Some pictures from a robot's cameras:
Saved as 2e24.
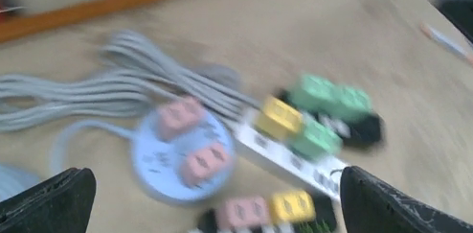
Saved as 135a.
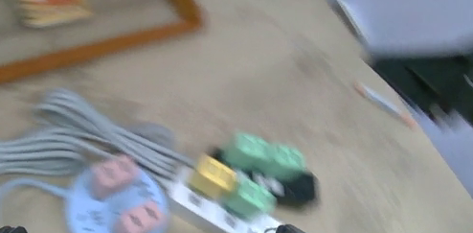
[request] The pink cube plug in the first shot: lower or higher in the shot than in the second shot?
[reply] Higher.
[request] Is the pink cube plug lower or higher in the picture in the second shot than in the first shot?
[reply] Lower.
